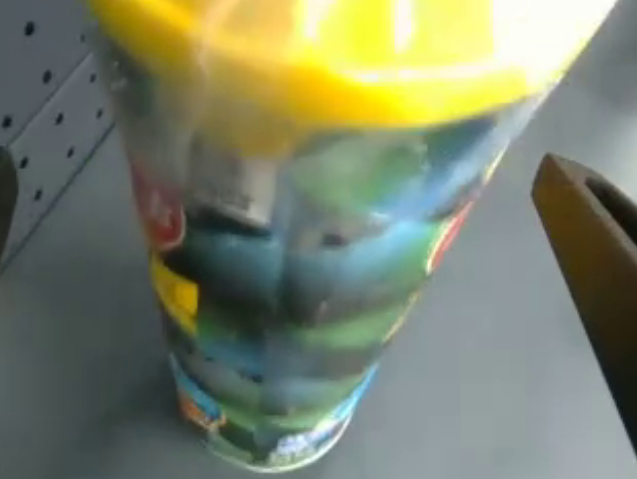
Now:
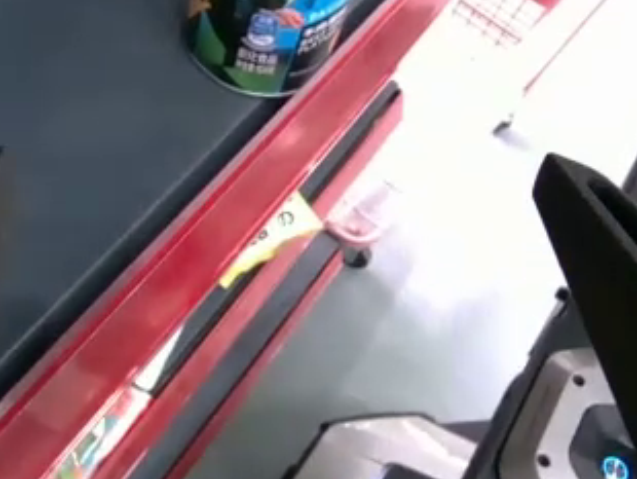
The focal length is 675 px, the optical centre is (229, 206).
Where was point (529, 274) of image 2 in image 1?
out of view
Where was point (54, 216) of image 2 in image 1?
out of view
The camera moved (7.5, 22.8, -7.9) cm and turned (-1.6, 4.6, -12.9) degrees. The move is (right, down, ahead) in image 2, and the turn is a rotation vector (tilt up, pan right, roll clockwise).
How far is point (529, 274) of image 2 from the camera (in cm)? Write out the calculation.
Match in image 1: out of view, so can't triangulate
Depth by eye ~ 141.8 cm
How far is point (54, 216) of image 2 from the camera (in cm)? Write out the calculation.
Match in image 1: out of view, so can't triangulate
Depth by eye ~ 23.7 cm
